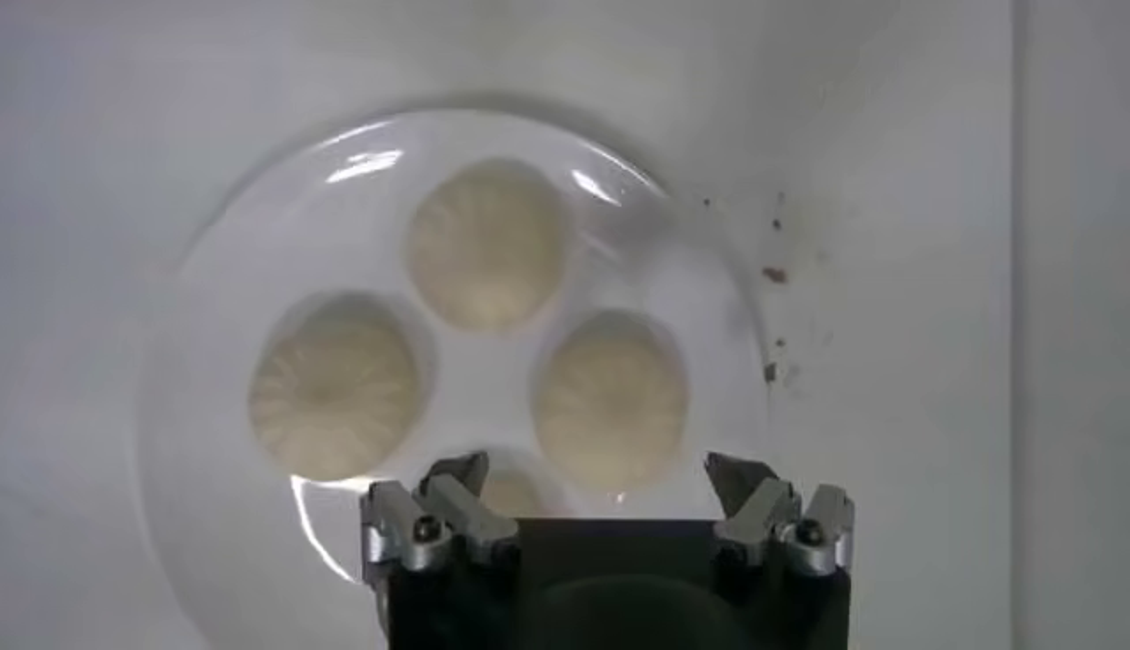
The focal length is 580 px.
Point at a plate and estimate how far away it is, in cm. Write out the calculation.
Position in the image: (253, 529)
Opposite edges: (137, 472), (721, 252)
Size in the image = sqrt((721 - 137)^2 + (472 - 252)^2) = 624 px
Physical size: about 32.3 cm
Depth = focal length * physical size / size in the image = 580 * 32.3 / 624 = 30.0 cm
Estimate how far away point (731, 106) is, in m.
0.32
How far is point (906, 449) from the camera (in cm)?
32.6
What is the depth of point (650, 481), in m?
0.31
